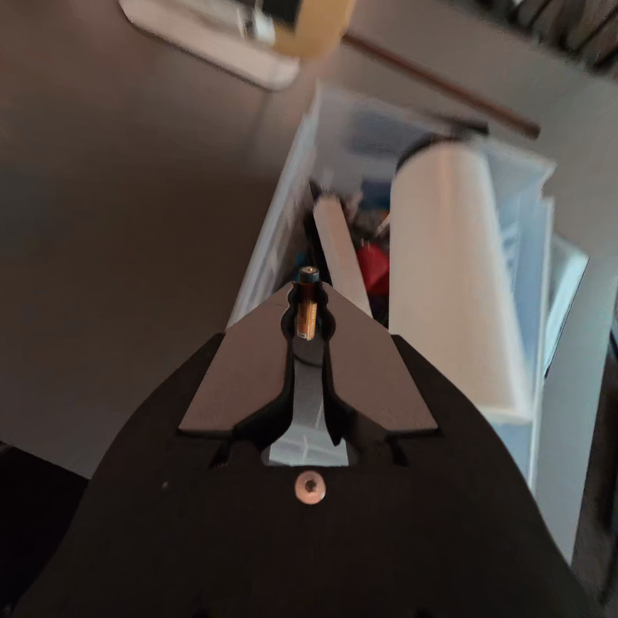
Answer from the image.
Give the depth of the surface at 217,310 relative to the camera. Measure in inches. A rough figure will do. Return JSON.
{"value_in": 10}
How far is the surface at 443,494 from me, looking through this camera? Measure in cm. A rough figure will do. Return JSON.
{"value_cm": 5}
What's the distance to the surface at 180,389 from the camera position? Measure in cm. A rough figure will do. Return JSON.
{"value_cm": 7}
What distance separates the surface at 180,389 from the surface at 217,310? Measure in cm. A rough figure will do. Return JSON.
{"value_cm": 20}
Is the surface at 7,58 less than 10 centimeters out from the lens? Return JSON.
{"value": false}
